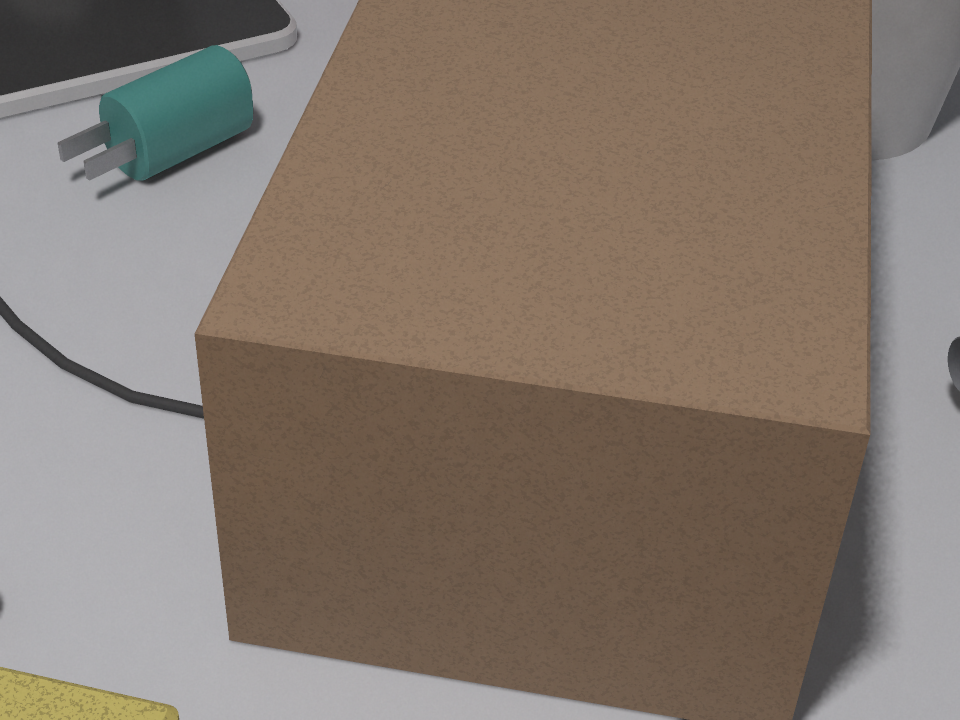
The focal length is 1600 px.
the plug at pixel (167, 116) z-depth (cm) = 46.8
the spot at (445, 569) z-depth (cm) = 32.3
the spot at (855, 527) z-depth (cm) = 38.5
